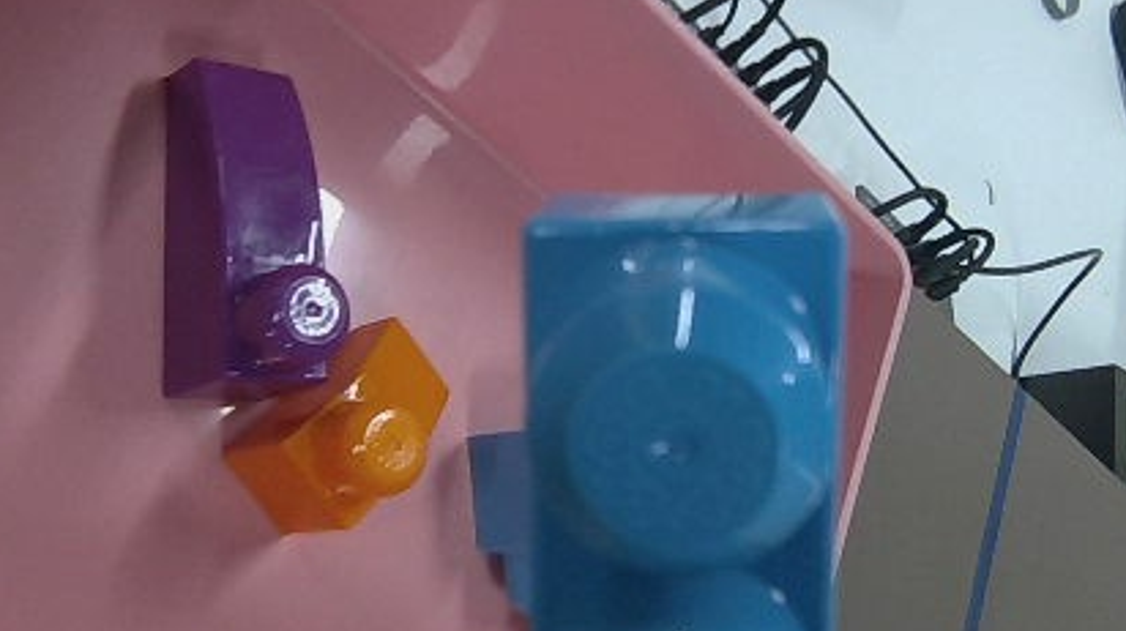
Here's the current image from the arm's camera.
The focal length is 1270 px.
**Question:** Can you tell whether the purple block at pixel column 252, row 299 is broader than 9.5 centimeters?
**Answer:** no

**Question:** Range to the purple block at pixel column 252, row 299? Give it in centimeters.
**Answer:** about 32.7 centimeters

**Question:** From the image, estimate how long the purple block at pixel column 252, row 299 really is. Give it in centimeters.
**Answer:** about 9.4 centimeters

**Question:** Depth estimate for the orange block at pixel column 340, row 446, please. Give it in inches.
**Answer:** about 13.1 inches

